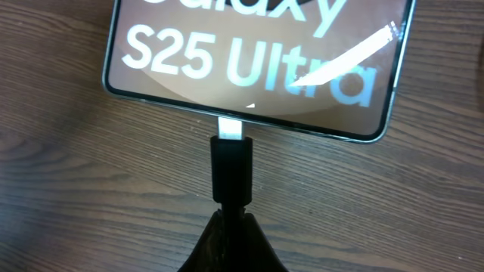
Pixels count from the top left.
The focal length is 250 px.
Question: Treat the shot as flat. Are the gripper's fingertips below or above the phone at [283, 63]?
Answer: Below

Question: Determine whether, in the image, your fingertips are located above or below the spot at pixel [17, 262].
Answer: Above

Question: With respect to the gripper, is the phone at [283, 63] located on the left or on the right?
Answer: Right

